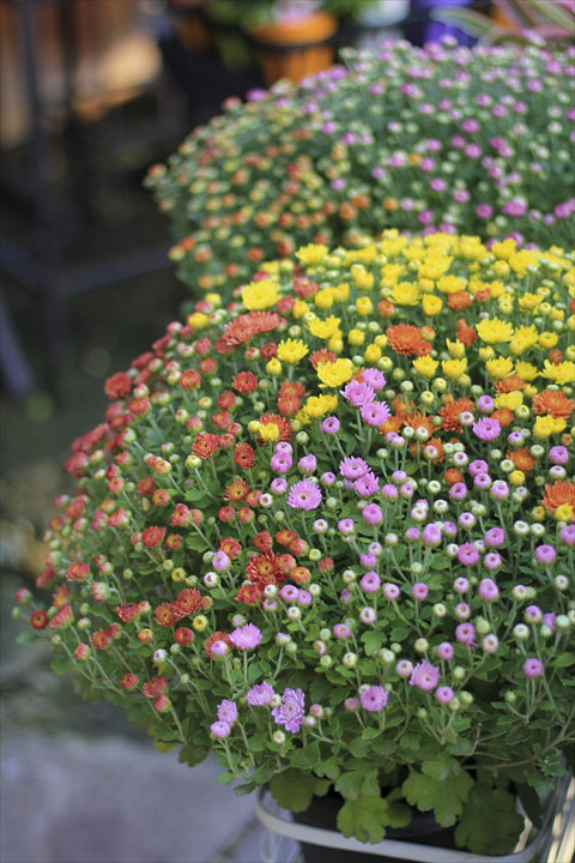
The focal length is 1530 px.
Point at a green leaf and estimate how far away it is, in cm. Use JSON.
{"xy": [439, 795], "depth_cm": 114.7}
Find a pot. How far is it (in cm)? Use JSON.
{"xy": [295, 47], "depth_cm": 235.0}
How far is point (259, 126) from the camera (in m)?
1.606
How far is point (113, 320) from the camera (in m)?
2.664
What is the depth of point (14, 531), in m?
2.146
